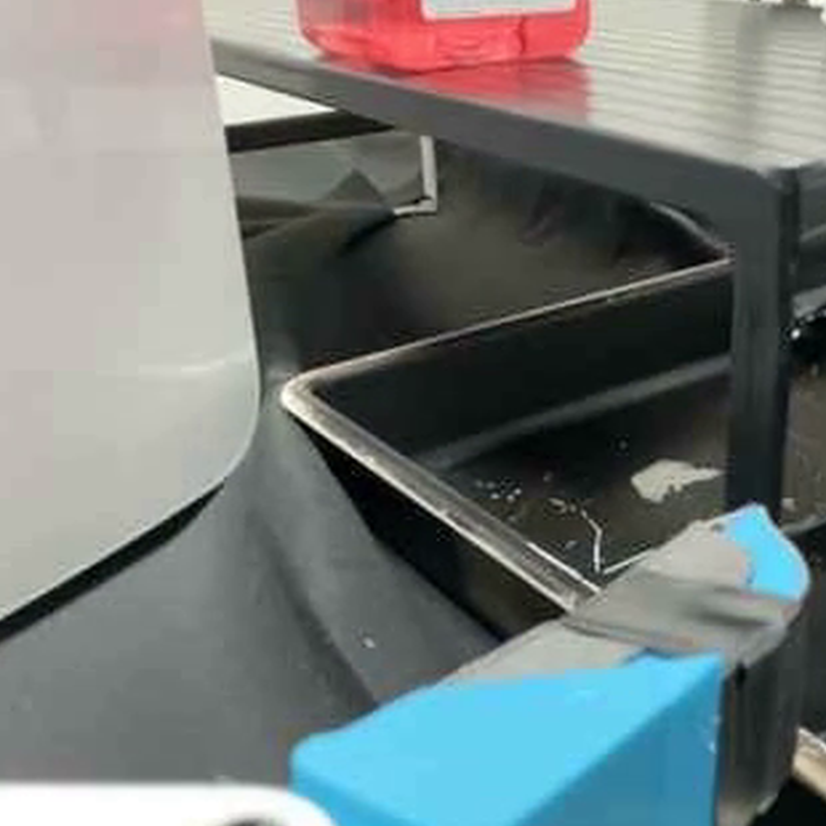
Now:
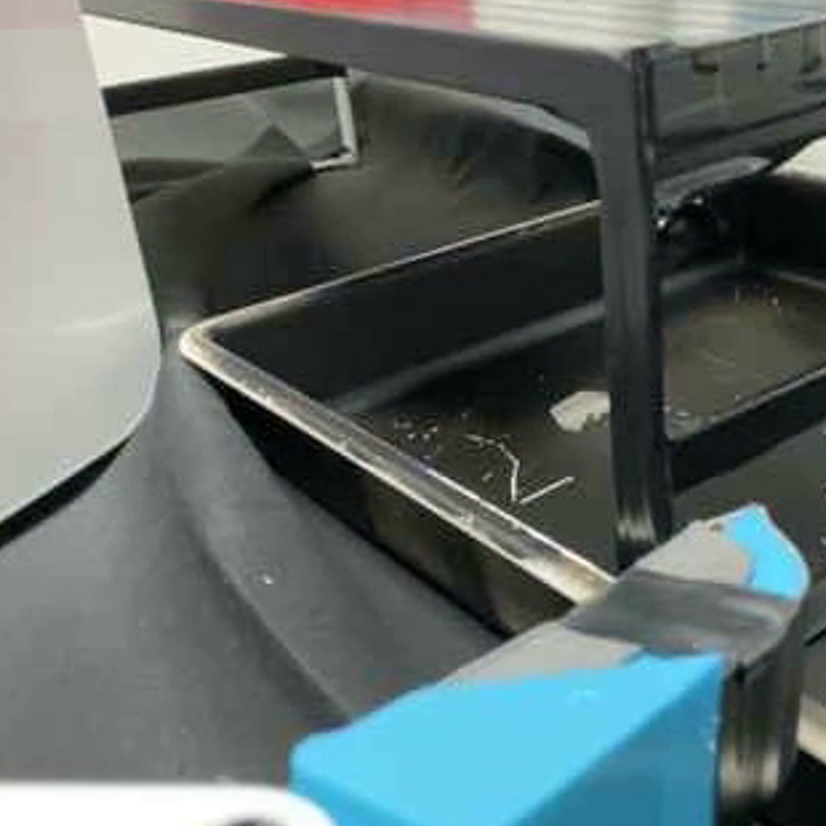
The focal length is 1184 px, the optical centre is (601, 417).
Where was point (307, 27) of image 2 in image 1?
[438, 111]
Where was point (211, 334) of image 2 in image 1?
[312, 387]
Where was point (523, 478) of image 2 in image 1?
[606, 547]
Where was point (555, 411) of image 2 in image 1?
[637, 479]
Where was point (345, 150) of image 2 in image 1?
[425, 198]
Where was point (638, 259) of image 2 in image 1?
[769, 363]
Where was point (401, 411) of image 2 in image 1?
[484, 470]
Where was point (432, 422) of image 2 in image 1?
[516, 483]
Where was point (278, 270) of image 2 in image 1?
[363, 319]
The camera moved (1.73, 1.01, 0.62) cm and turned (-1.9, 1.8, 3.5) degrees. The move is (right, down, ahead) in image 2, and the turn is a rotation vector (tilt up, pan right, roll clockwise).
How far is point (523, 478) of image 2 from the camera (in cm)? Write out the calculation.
Match in image 1: (606, 547)
Lens distortion: small
Without the rotation = (606, 547) rotated by (1.9, -1.8, -3.5) degrees = (576, 508)
Disparity in x = 576 - 523 = 53 px
Pixels from centre = 576 - 601 = -25 px
Depth = (focal length × move right - pixels from centre × move ahead) / disparity = (1184 × 1.73 - (-25) × 0.62) / 53 = (2048.32 - (-15.5)) / 53 = 2063.82 / 53 = 38.9 cm
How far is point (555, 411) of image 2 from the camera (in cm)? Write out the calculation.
Match in image 1: (637, 479)
Lens distortion: small
Without the rotation = (637, 479) rotated by (1.9, -1.8, -3.5) degrees = (602, 439)
Disparity in x = 602 - 555 = 47 px
Pixels from centre = 602 - 601 = 1 px
Depth = (focal length × move right - pixels from centre × move ahead) / disparity = (1184 × 1.73 - 1 × 0.62) / 47 = (2048.32 - 0.62) / 47 = 2047.7 / 47 = 43.6 cm
